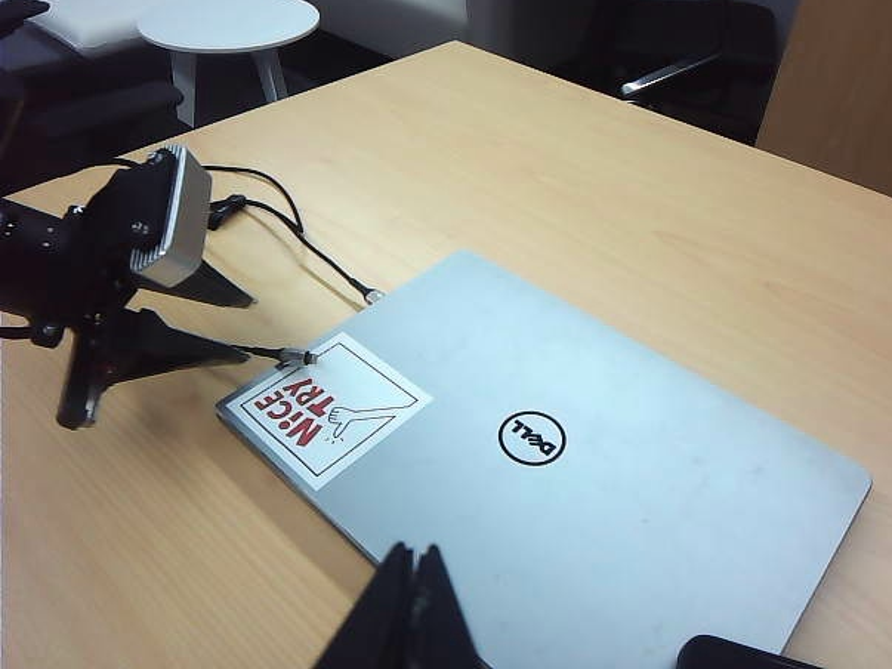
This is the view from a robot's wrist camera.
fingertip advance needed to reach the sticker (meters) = 0.258
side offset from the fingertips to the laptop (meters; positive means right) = +0.069
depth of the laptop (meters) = 0.398
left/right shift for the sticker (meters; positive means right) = -0.091
